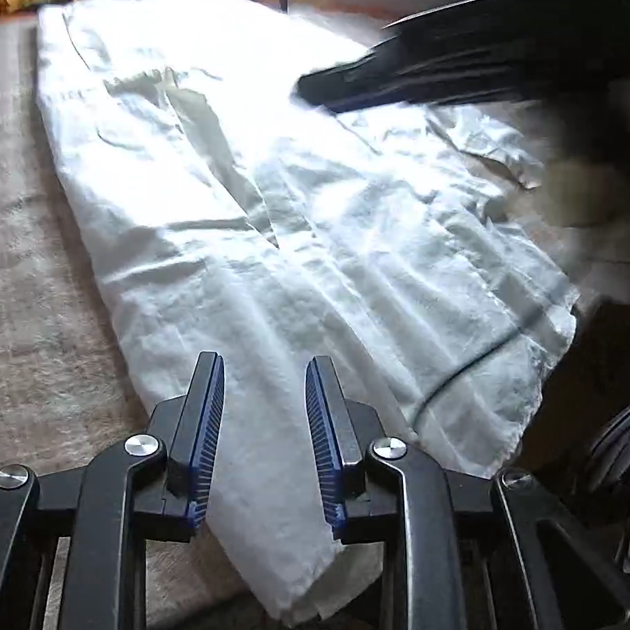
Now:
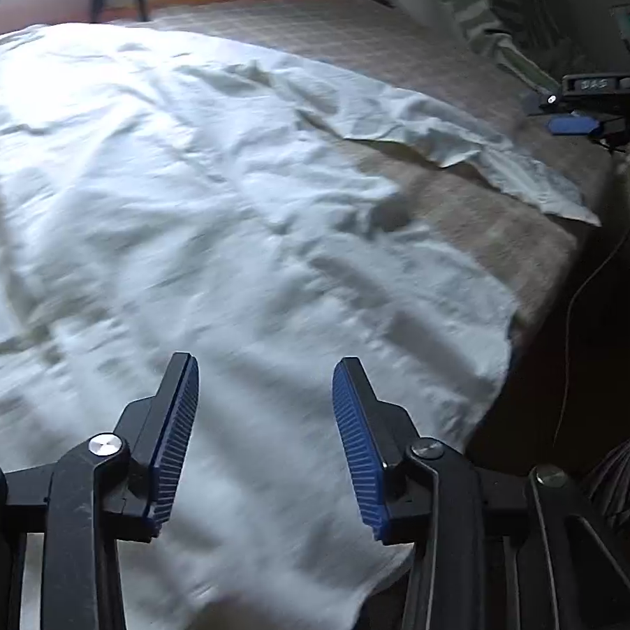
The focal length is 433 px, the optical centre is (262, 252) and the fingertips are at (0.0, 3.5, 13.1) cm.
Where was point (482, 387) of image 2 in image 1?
[557, 342]
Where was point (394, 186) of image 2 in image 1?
[499, 190]
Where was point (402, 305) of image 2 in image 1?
[510, 270]
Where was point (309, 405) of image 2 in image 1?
[452, 324]
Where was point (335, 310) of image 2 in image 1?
[464, 264]
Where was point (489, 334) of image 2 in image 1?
[561, 309]
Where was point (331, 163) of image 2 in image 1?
[453, 164]
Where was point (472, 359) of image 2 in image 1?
[552, 321]
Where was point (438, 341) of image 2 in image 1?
[532, 301]
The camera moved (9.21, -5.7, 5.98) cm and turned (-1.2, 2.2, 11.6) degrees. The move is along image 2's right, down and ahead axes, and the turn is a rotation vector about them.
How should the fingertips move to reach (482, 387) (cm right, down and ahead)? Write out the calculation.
In image 1: (557, 342)
Lens distortion: too large to triangulate
Estimated depth ≈ 20.1 cm
Right of the camera ≈ 11.7 cm
Down from the camera ≈ 7.2 cm
Offset = (right, down, depth) - fingertips = (11.7, 7.2, 20.1) - (0.0, 3.5, 13.1) = (11.7, 3.7, 7.0) cm
Between the fingers? no
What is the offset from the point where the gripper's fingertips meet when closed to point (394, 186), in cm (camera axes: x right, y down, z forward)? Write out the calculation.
In image 1: (499, 190)
Lens distortion: too large to triangulate
Estimated depth ≈ 29.6 cm
Right of the camera ≈ 9.4 cm
Down from the camera ≈ -4.8 cm
Offset = (right, down, depth) - fingertips = (9.4, -4.8, 29.6) - (0.0, 3.5, 13.1) = (9.4, -8.3, 16.5) cm
Between the fingers? no
